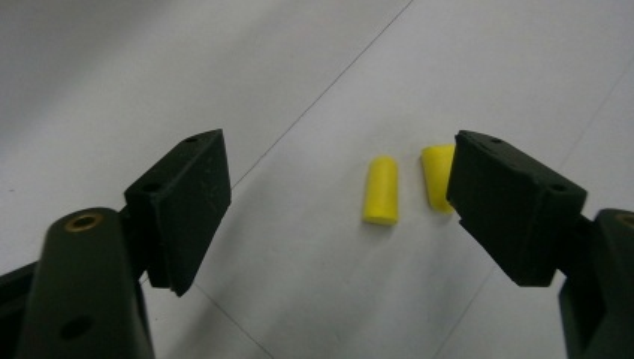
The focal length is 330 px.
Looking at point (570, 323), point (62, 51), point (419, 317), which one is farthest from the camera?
point (62, 51)

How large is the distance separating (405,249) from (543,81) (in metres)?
0.096

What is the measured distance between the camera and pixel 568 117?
5.32 inches

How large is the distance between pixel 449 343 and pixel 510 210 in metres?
0.060

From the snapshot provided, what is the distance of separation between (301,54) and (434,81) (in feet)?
0.188

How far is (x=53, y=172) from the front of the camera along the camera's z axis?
12.0 centimetres

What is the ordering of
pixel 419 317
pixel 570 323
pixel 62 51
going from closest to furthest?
pixel 570 323, pixel 419 317, pixel 62 51

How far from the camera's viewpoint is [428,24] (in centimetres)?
14.4

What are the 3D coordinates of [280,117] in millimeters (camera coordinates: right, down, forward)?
(-15, -25, 129)

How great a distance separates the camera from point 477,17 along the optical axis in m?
0.146

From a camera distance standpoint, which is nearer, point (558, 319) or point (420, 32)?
point (558, 319)

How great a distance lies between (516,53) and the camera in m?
0.142

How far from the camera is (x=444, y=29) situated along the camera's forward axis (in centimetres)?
14.4

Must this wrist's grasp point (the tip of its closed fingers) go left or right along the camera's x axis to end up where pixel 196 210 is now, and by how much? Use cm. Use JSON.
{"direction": "left", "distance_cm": 3.5}

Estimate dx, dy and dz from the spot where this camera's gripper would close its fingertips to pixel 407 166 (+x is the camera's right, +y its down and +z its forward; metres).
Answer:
(0.030, 0.000, 0.019)

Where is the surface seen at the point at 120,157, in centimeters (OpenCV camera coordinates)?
(-7.5, -0.8, 12.3)

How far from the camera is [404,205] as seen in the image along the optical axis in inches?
4.82

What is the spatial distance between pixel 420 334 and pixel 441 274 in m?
0.022

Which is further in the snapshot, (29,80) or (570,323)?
(29,80)

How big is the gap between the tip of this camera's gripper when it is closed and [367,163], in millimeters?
24

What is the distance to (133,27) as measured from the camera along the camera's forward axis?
0.138 metres

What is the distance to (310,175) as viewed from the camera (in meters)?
0.124

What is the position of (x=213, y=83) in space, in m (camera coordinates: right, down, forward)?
(-0.043, -0.040, 0.132)

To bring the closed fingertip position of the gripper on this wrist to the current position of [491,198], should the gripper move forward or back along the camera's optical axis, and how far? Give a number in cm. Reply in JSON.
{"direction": "back", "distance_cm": 2.5}

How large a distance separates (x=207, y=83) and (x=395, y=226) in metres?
0.094

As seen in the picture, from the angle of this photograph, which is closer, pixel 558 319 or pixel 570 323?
pixel 570 323
